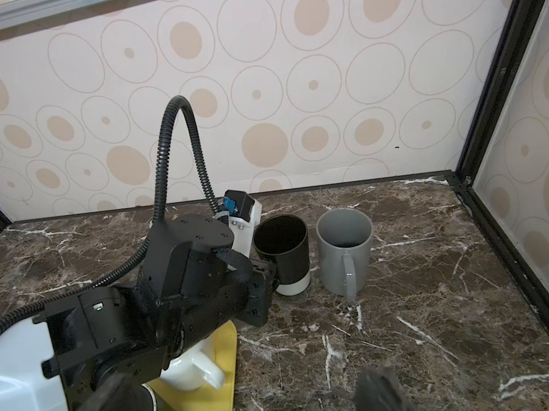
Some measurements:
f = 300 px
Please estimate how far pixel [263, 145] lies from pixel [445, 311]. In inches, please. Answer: 17.5
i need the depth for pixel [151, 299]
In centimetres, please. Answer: 24.0
